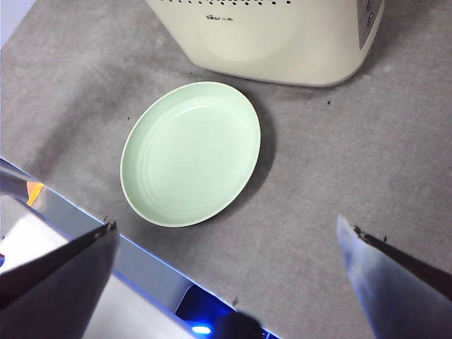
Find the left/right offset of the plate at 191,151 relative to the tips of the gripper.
From here, 52 millimetres left.
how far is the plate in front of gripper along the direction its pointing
It's 288 millimetres.
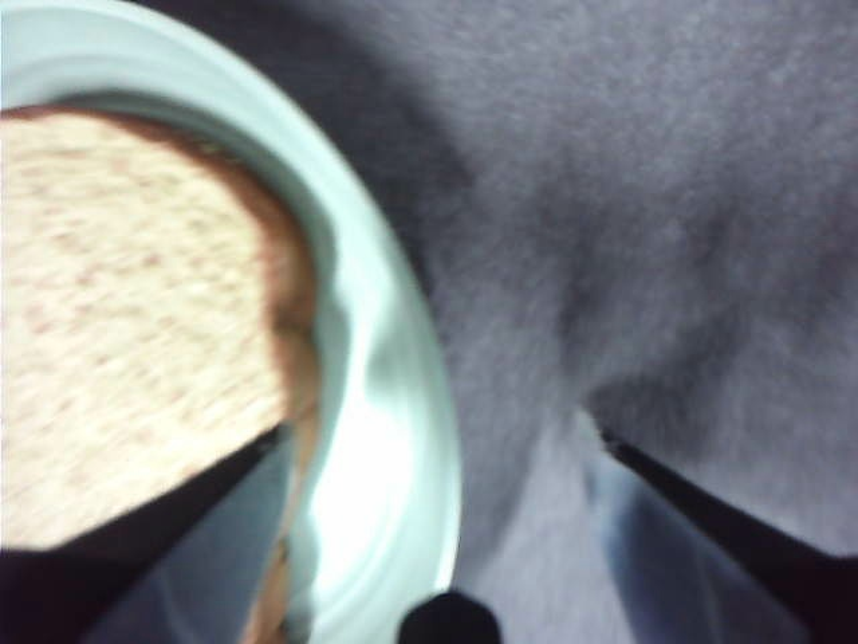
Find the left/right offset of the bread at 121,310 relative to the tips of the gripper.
From here, 78 millimetres left.
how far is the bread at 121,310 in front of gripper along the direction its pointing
It's 25 millimetres.
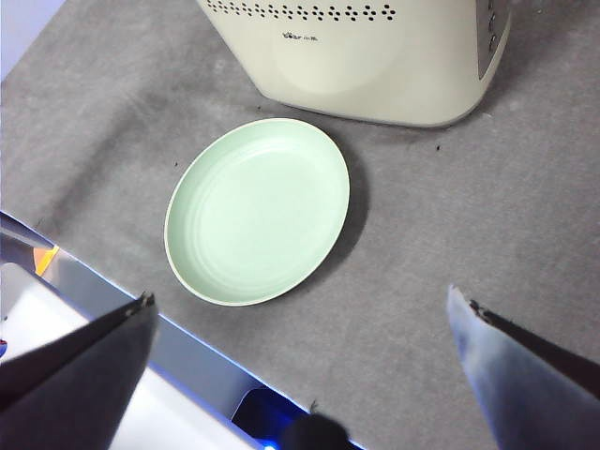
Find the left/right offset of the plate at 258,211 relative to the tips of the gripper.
From here, 49 millimetres left.
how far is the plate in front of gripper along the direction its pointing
It's 290 millimetres.
